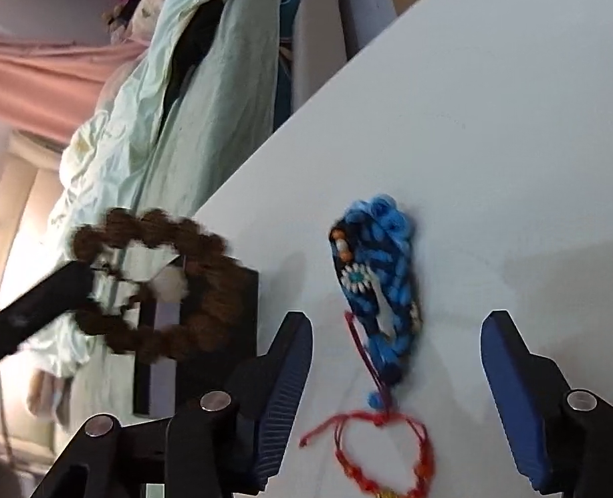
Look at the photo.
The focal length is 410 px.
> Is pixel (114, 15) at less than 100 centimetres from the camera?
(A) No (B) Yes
(A) No
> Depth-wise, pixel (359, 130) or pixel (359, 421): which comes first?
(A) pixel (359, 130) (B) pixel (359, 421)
(B) pixel (359, 421)
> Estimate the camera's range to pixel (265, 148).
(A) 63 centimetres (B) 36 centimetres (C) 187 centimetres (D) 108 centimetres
(B) 36 centimetres
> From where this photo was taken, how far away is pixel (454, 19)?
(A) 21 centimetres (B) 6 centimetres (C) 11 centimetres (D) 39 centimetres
(A) 21 centimetres
